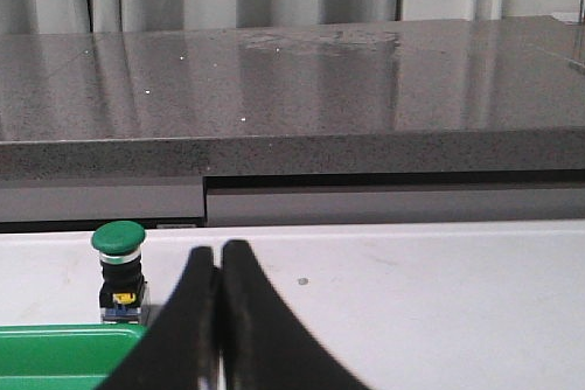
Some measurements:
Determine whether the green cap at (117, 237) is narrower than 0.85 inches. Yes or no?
No
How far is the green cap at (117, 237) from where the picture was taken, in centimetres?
40.6 centimetres
